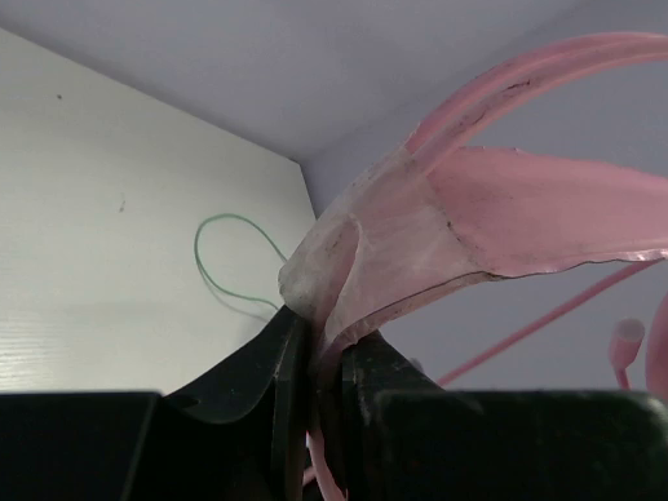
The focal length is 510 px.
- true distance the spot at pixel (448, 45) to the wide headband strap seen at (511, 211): 768 millimeters.
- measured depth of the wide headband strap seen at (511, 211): 104 millimeters.
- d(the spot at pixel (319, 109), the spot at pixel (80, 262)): 494 millimeters.
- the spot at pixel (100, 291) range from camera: 507 millimeters.
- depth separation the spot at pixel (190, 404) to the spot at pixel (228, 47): 592 millimeters.
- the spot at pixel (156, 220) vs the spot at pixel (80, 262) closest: The spot at pixel (80, 262).
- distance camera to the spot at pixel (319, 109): 860 millimeters.
